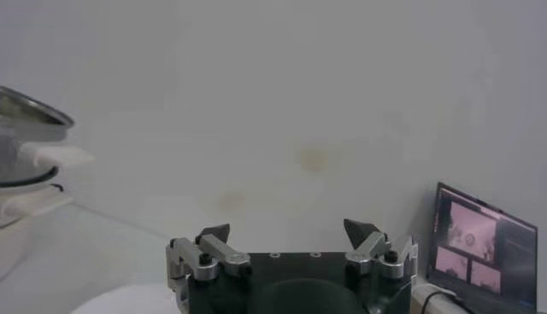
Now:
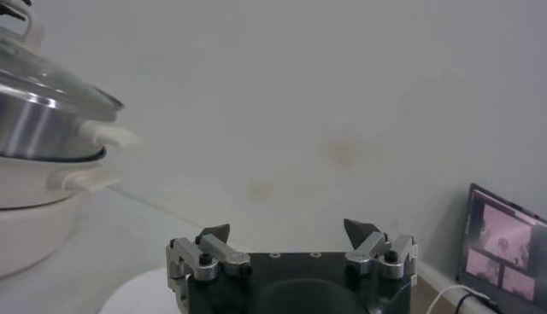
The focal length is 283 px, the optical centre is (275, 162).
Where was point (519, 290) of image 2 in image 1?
[486, 284]
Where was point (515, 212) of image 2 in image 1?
[481, 207]
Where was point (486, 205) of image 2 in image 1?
[453, 203]
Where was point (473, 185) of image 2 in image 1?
[440, 184]
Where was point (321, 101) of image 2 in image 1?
[288, 109]
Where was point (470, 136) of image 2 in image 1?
[435, 137]
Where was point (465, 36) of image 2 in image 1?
[424, 40]
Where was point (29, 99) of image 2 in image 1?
out of view
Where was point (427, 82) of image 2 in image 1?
[391, 86]
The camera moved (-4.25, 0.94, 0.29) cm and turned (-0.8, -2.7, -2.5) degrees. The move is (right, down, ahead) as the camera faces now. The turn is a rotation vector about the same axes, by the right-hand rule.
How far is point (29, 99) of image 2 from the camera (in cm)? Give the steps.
Match in image 1: out of view, so can't triangulate
Depth ~ 25.4 cm
